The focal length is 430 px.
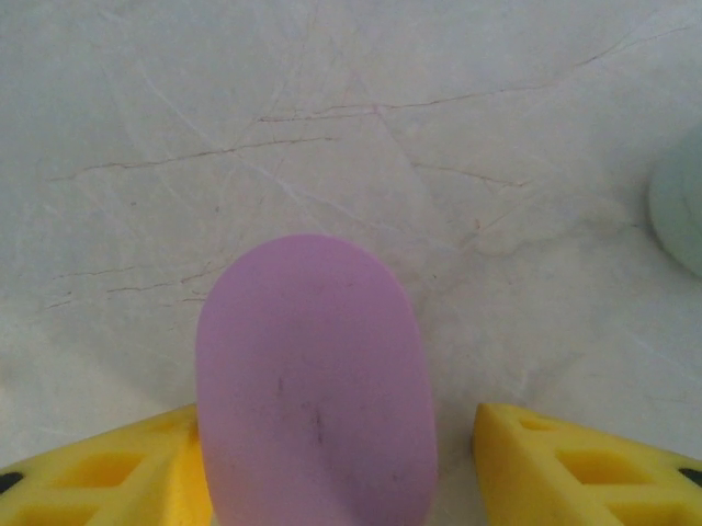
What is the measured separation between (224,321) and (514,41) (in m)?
0.100

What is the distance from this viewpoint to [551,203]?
10.3 cm

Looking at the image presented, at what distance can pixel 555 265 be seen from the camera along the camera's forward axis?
0.328 ft

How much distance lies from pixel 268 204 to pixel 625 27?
0.334 ft

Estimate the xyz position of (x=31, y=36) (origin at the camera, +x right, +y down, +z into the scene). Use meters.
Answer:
(-0.085, -0.062, 0.115)

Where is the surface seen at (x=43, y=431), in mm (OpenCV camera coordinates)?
(-69, 38, 98)

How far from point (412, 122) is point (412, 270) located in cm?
3.7

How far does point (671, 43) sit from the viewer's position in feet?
0.355

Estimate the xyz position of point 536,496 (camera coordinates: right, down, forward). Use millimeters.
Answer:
(28, 35, 63)

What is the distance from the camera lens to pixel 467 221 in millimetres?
103

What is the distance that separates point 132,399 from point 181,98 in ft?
0.248

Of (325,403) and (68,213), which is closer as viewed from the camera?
(325,403)

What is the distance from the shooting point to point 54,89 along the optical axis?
113 mm

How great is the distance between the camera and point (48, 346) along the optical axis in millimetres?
101

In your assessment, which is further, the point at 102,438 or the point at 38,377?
the point at 38,377

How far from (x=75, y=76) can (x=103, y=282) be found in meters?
0.057

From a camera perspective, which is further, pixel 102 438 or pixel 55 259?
pixel 55 259

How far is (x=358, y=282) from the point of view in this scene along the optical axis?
76 mm

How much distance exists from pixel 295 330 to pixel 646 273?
0.083m

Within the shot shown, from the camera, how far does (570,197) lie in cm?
10.3

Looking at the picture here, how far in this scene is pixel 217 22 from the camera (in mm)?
114
